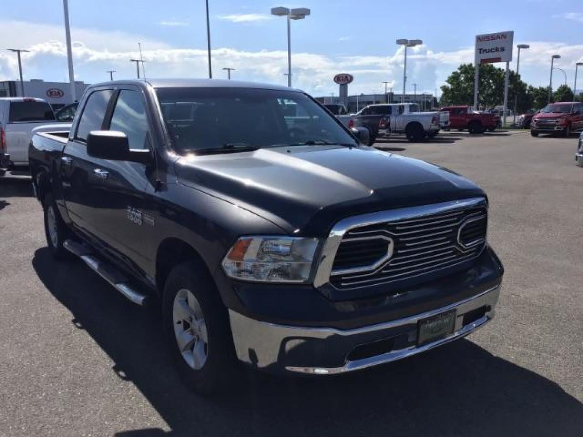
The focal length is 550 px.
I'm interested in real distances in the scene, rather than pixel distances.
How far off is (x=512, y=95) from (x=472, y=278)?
262 ft

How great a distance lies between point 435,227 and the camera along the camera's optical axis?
305 cm

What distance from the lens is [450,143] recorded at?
87.9 feet

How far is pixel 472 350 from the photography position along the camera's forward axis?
3906 mm

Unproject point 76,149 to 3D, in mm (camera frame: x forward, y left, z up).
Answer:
(5062, 1999, 641)

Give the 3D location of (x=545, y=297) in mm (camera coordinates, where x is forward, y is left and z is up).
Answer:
(4906, -2290, -709)

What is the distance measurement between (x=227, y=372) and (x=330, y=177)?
1237 mm

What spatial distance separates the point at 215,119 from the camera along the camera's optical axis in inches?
159

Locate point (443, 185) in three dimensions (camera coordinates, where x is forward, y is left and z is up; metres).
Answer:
(3.19, -0.89, 0.20)

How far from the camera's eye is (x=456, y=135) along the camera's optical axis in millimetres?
33531

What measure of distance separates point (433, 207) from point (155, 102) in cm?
211

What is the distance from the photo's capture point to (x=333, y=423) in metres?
3.04

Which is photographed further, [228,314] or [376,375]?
[376,375]

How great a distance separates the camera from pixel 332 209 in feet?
8.90

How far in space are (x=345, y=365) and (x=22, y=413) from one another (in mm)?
1904

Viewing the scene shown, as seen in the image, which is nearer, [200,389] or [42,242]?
[200,389]

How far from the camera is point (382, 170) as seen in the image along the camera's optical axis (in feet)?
10.8

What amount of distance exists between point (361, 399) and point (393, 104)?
27.1 m

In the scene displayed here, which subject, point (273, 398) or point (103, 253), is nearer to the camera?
point (273, 398)

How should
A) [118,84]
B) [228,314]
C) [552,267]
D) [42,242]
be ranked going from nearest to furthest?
[228,314], [118,84], [552,267], [42,242]

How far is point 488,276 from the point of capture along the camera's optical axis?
10.8ft

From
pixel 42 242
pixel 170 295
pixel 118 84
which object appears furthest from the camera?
pixel 42 242

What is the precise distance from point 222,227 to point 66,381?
161 centimetres
